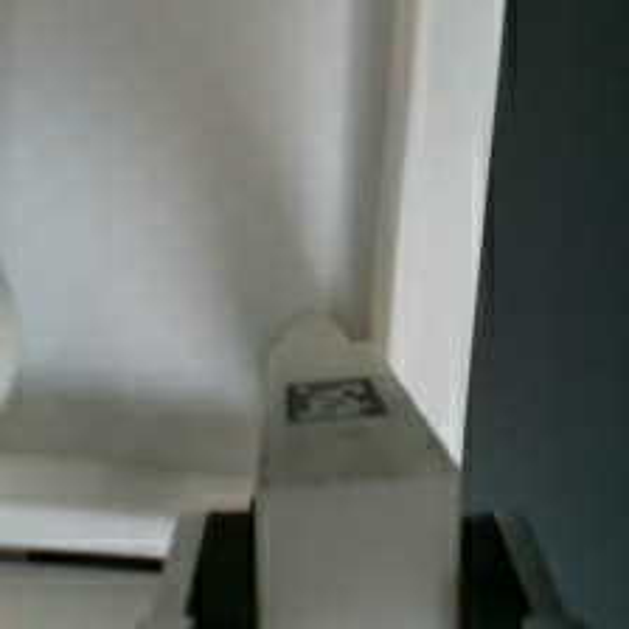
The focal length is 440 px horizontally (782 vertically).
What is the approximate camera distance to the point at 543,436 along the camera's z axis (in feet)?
0.59

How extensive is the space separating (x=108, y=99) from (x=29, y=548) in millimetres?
88

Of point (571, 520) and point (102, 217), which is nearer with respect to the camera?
point (102, 217)

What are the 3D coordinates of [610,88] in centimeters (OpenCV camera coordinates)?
(11.2, -4.8, 17.1)

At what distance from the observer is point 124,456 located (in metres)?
0.16

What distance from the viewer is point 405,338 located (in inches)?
5.50

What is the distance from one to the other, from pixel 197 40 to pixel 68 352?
74 mm

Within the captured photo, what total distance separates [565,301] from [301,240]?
4.16 inches

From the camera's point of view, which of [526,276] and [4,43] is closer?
[4,43]

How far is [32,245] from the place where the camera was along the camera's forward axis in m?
0.15

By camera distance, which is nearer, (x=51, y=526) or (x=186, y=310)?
(x=51, y=526)

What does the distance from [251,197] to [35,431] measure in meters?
0.09

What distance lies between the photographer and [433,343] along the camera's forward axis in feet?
0.46

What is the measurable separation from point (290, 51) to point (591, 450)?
15.0 cm

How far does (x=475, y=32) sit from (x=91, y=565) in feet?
0.51

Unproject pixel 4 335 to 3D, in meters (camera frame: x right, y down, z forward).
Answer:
(-0.102, 0.005, 0.143)

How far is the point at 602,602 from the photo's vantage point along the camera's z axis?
0.621 feet

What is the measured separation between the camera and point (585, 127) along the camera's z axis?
17.1cm

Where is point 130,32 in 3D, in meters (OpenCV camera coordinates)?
(-0.062, -0.052, 0.147)

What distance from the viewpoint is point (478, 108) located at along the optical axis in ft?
0.45

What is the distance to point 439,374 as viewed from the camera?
0.14 meters
